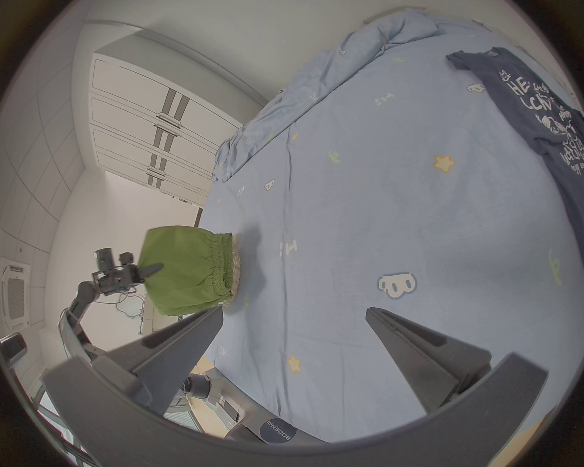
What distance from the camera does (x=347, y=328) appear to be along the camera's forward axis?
210mm

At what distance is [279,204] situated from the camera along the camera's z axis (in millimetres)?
427

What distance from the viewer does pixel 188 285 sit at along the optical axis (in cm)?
34.1

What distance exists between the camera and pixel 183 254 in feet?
1.204

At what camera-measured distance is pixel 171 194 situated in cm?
187.1

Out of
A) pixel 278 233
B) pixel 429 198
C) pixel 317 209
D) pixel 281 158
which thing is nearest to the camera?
pixel 429 198

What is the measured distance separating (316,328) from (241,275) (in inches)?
11.43

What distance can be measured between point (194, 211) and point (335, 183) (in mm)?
2732

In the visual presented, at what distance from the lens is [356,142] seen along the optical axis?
301mm

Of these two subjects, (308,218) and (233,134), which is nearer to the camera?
(308,218)

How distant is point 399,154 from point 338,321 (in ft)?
0.986

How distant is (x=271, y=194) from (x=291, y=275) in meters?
0.263

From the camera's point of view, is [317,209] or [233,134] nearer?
[317,209]

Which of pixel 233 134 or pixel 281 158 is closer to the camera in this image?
pixel 281 158

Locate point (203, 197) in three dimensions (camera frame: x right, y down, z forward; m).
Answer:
(-1.223, -0.502, 1.988)

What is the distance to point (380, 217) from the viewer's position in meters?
0.227

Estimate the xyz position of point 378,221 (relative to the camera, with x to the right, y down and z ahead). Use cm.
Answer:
(13.7, -1.9, 22.9)

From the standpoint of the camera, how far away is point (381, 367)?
155 mm

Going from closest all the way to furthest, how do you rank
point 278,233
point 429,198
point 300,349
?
1. point 429,198
2. point 300,349
3. point 278,233

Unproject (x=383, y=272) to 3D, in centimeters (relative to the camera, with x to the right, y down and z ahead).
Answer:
(13.2, 5.6, 20.1)

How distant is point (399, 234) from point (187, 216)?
2921 mm

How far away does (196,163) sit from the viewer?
1415mm

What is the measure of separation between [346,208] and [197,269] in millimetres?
380
